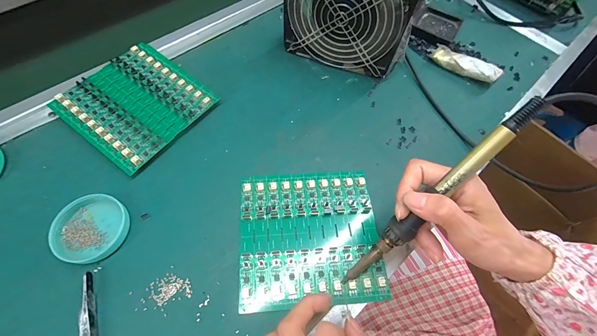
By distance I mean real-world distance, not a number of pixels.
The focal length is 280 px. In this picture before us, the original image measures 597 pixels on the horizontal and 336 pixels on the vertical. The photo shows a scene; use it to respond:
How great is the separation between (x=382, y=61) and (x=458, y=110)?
12.3 cm

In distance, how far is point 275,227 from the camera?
11.20 inches

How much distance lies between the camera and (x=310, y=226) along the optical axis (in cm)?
28.6

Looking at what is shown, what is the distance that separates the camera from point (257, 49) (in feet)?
1.32

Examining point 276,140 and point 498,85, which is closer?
point 276,140

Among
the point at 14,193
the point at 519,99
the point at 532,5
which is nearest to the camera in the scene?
the point at 14,193

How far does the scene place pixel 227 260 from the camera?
26.8 centimetres

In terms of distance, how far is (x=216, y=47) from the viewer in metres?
0.41

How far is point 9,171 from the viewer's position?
11.93 inches

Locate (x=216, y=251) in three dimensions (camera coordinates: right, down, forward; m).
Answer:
(-0.081, 0.082, 0.272)

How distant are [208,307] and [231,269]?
37 millimetres

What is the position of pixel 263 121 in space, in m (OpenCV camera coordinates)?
(-0.044, -0.059, 0.346)

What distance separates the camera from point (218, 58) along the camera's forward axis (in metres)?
0.40

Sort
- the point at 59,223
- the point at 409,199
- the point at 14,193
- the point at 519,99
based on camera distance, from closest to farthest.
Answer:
1. the point at 409,199
2. the point at 59,223
3. the point at 14,193
4. the point at 519,99

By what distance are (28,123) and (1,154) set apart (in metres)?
0.04

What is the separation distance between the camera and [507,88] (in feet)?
1.30

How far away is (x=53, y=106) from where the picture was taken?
12.57 inches

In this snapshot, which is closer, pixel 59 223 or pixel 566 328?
pixel 566 328

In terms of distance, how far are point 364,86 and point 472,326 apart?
371 mm

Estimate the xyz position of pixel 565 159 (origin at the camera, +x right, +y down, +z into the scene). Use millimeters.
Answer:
(717, -22, 739)

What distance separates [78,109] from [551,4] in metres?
0.72

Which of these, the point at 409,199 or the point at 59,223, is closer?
the point at 409,199

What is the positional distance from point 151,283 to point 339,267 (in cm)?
17.6
